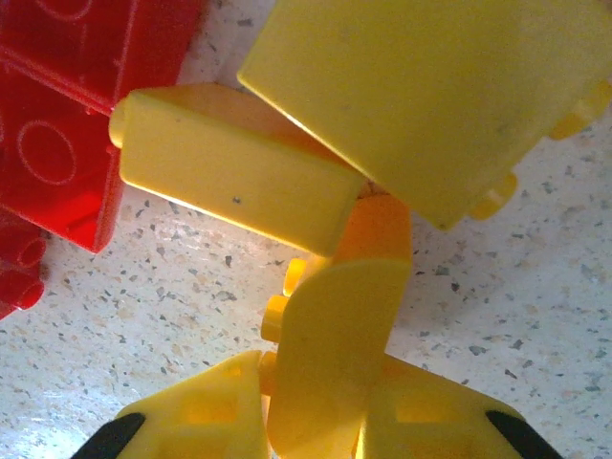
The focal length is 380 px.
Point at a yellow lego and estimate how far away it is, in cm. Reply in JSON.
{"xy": [432, 95], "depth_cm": 4.8}
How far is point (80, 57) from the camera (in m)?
0.06
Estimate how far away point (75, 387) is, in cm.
13.9
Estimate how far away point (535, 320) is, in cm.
9.4
